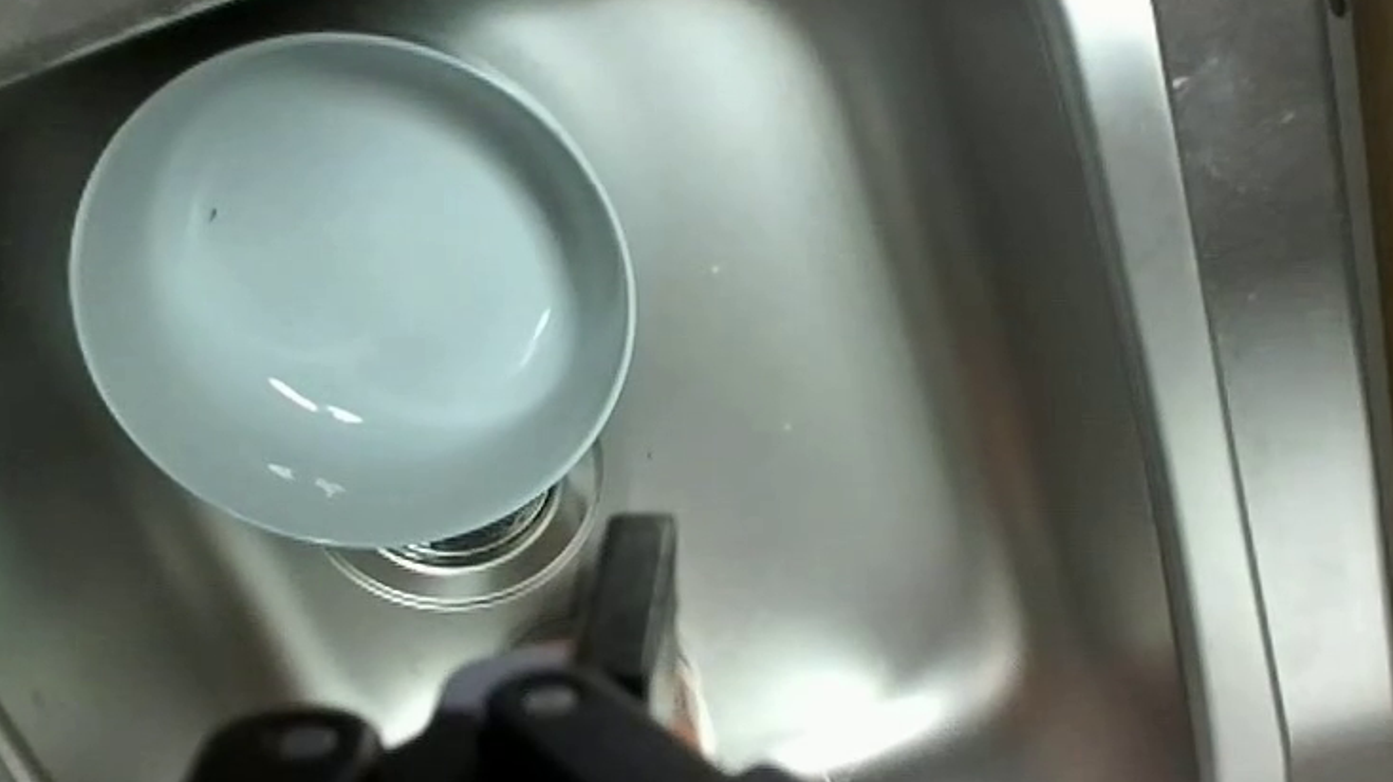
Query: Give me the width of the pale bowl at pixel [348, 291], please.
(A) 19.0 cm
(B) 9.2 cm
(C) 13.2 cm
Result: (A) 19.0 cm
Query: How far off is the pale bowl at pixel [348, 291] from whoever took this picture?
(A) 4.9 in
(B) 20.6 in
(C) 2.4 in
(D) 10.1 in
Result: (B) 20.6 in
